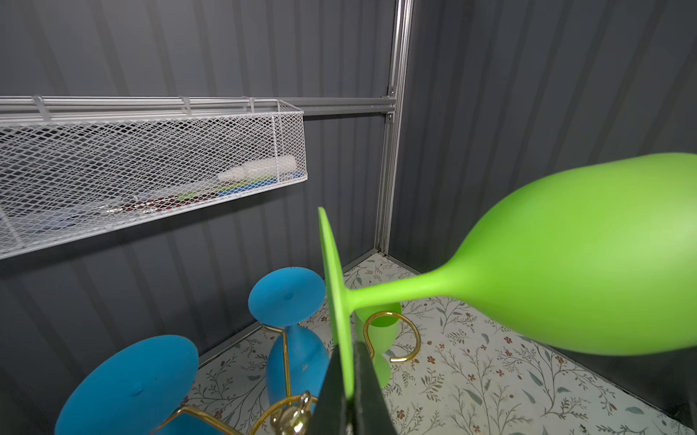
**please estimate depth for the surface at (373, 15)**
57.7 centimetres

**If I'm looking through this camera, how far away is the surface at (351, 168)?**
69.3 centimetres

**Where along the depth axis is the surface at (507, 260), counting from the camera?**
9.7 centimetres

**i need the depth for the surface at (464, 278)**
10.4 centimetres

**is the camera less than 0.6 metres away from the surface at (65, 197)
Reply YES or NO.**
YES

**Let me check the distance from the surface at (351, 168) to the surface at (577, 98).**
48.5 centimetres

